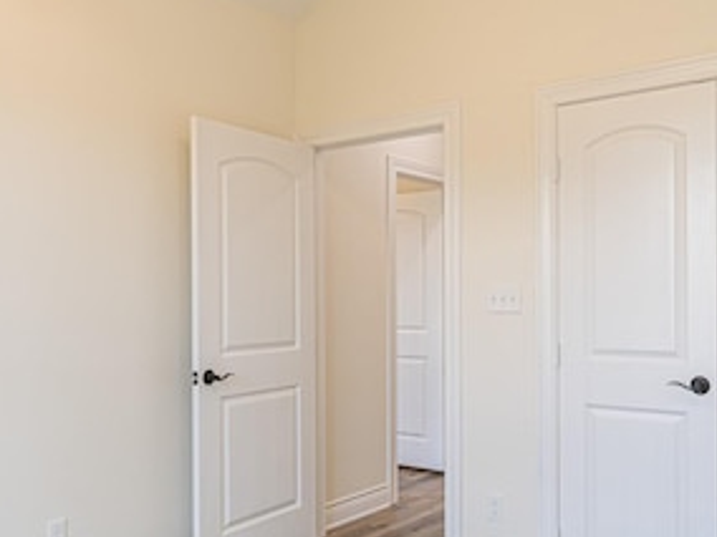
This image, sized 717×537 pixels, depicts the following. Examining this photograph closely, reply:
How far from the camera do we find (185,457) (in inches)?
134

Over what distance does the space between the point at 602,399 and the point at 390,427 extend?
1.88m

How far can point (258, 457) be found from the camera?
3.56 meters

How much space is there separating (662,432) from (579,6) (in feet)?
5.70

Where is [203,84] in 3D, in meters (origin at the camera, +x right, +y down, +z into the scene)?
(-0.72, -0.85, 3.59)

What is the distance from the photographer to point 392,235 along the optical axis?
4.72 metres

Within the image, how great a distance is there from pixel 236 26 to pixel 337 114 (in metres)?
0.64

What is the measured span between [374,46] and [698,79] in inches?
61.3

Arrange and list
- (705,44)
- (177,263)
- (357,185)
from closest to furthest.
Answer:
(705,44) < (177,263) < (357,185)

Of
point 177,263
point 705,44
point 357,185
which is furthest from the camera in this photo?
point 357,185

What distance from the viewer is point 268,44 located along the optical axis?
12.9 ft

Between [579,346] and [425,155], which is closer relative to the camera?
[579,346]

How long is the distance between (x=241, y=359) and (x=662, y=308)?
1.83m

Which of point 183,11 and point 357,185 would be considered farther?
point 357,185

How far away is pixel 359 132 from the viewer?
12.3ft

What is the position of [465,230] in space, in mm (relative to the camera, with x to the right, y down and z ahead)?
(479, -163, 3359)

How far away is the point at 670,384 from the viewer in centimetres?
283

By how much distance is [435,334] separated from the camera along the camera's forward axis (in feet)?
18.5

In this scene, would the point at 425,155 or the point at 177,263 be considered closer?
the point at 177,263

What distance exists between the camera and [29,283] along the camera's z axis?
2.88 metres

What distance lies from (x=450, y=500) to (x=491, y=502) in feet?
0.65

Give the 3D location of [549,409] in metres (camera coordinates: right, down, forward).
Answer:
(0.79, 0.59, 3.09)

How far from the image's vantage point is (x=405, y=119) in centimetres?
358
